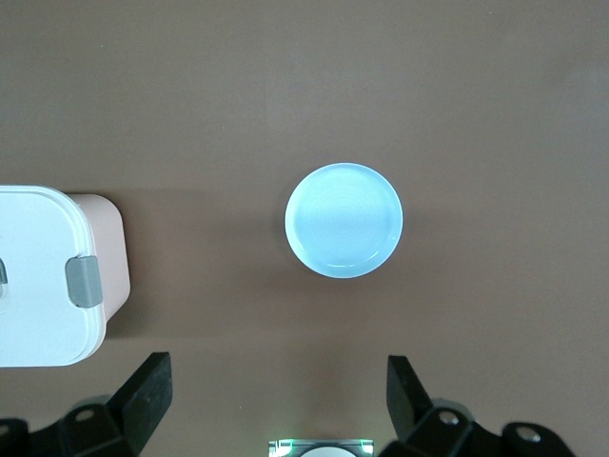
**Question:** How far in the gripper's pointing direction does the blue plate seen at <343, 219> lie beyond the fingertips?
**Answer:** 43.0 cm

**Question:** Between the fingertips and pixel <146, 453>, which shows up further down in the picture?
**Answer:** Pixel <146, 453>

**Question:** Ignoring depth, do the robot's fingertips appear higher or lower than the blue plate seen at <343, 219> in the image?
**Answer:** Lower

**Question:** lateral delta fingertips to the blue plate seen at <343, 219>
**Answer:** Right 7.4 cm

